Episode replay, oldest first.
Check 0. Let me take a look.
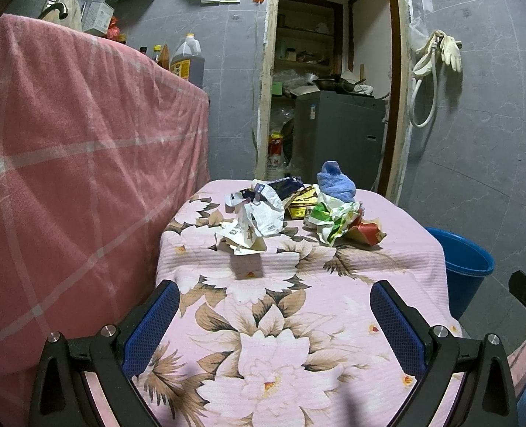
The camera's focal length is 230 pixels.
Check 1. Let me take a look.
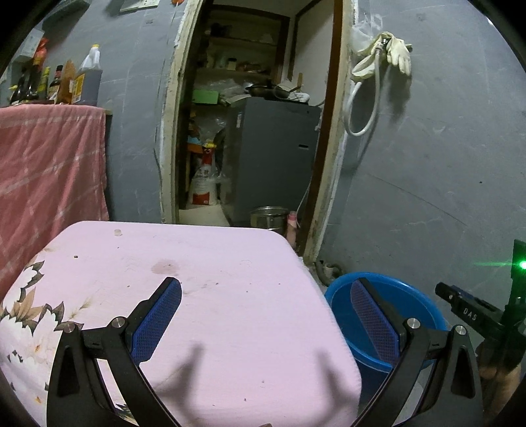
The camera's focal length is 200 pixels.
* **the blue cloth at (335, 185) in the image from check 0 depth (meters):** 0.370
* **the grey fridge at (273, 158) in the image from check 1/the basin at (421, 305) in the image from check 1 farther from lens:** grey fridge
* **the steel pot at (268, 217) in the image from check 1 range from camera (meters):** 1.046
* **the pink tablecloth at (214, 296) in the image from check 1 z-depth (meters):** 0.210
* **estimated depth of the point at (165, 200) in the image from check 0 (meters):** 0.361
